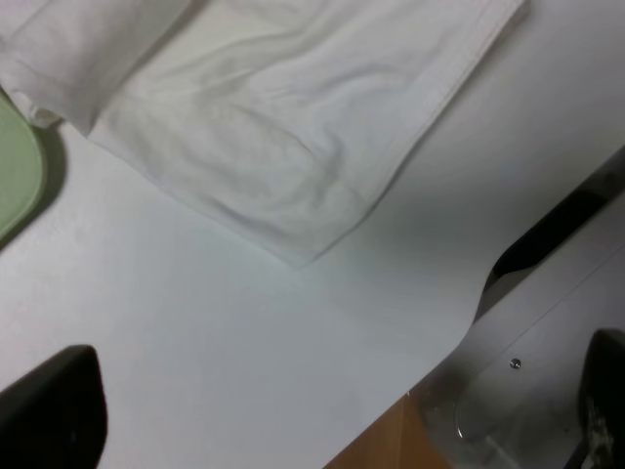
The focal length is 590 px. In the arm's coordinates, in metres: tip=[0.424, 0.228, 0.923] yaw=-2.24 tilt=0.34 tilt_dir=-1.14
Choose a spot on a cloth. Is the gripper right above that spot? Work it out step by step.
Cloth: pixel (274, 112)
Going straight down, the gripper lands at: (263, 255)
Offset right in the picture: about 0.007 m
Offset up in the picture: about 0.075 m
Picture right, in the arm's axes = (cos(yaw), sin(yaw)) = (cos(-2.24), sin(-2.24)) = (-0.620, -0.784)
Picture up, in the arm's axes = (-sin(yaw), cos(yaw)) = (0.784, -0.620)
Move = offset right * picture right + offset up * picture up = 0.007 * (-0.620, -0.784) + 0.075 * (0.784, -0.620) = (0.054, -0.052) m
Target = tip + move = (0.424, 0.228) + (0.054, -0.052) = (0.478, 0.176) m
Distance to move = sqrt(0.054^2 + (-0.052)^2) = 0.075 m
Lined up (within 0.02 m)? 0.075 >= 0.02, so no
